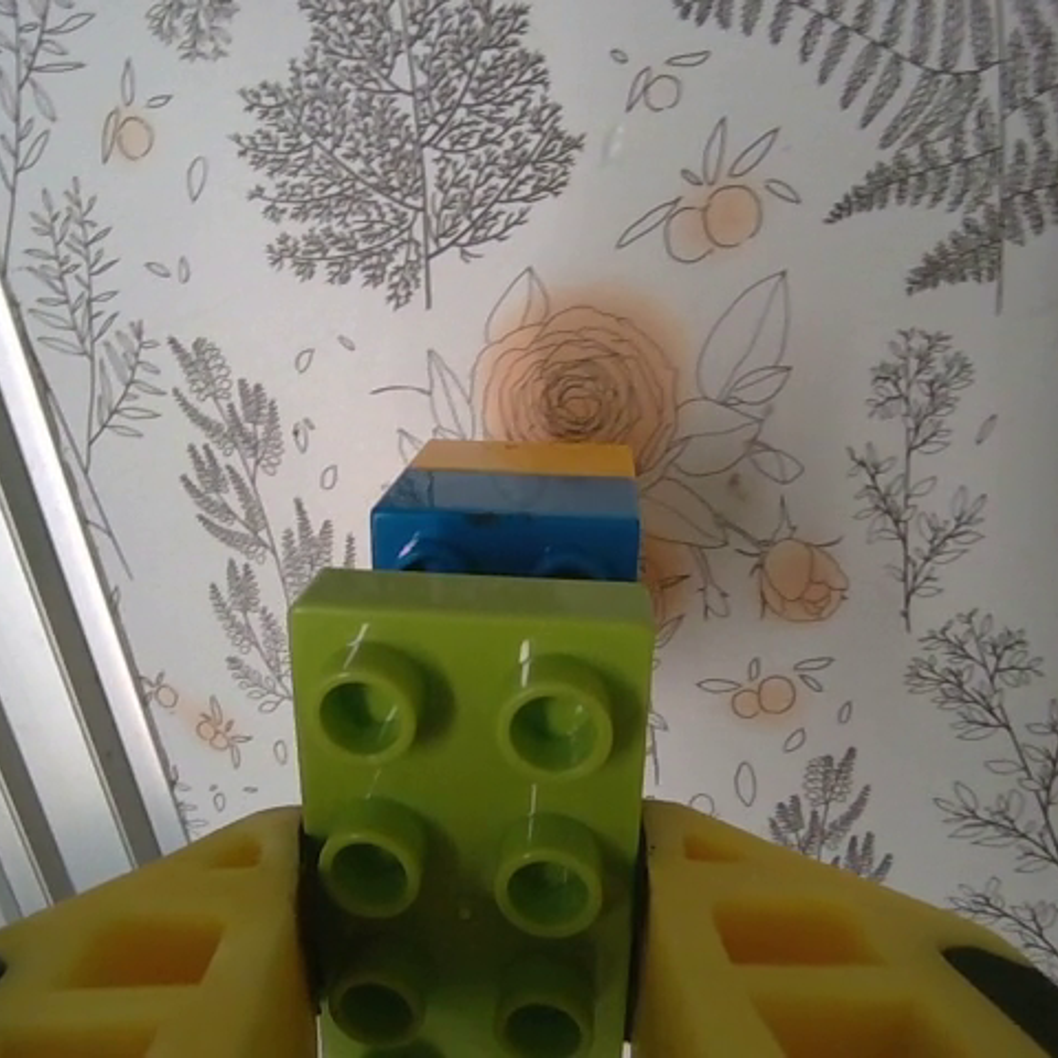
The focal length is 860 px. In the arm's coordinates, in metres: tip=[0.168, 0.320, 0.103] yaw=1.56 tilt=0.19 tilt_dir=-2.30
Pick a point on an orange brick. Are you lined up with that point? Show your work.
Orange brick: pixel (525, 459)
Going straight down, the gripper lands at: (469, 856)
Gap right in the image ≈ 0.004 m
Gap up in the image ≈ 0.033 m
Image right, in the arm's axes = (cos(yaw), sin(yaw)) = (cos(1.56), sin(1.56)) = (0.011, 1.000)
Image up, in the arm's axes = (-sin(yaw), cos(yaw)) = (-1.000, 0.011)
Move = gap right · image right + gap up · image up = 0.004 · (0.011, 1.000) + 0.033 · (-1.000, 0.011) = (-0.033, 0.004) m
Goal = tip + move = (0.168, 0.320) + (-0.033, 0.004) = (0.135, 0.324) m
Distance to move = √((-0.033)² + 0.004²) = 0.033 m
Lined up (within 0.02 m)? 0.033 ≥ 0.02, so no
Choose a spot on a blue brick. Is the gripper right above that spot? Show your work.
Blue brick: pixel (508, 536)
Going straight down, the gripper lands at: (469, 856)
Gap right in the image ≈ 0.003 m
Gap up in the image ≈ 0.030 m
Image right, in the arm's axes = (cos(yaw), sin(yaw)) = (cos(1.56), sin(1.56)) = (0.011, 1.000)
Image up, in the arm's axes = (-sin(yaw), cos(yaw)) = (-1.000, 0.011)
Move = gap right · image right + gap up · image up = 0.003 · (0.011, 1.000) + 0.030 · (-1.000, 0.011) = (-0.030, 0.003) m
Goal = tip + move = (0.168, 0.320) + (-0.030, 0.003) = (0.138, 0.323) m
Distance to move = √((-0.030)² + 0.003²) = 0.030 m
Lined up (within 0.02 m)? 0.030 ≥ 0.02, so no
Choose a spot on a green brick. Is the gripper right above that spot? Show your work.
Green brick: pixel (474, 770)
Going straight down, the gripper lands at: (469, 856)
Gap right in the image ≈ 0.002 m
Gap up in the image ≈ 0.016 m
Image right, in the arm's axes = (cos(yaw), sin(yaw)) = (cos(1.56), sin(1.56)) = (0.011, 1.000)
Image up, in the arm's axes = (-sin(yaw), cos(yaw)) = (-1.000, 0.011)
Move = gap right · image right + gap up · image up = 0.002 · (0.011, 1.000) + 0.016 · (-1.000, 0.011) = (-0.016, 0.002) m
Goal = tip + move = (0.168, 0.320) + (-0.016, 0.002) = (0.152, 0.322) m
Distance to move = √((-0.016)² + 0.002²) = 0.016 m
Lined up (within 0.02 m)? 0.016 < 0.02, so yes
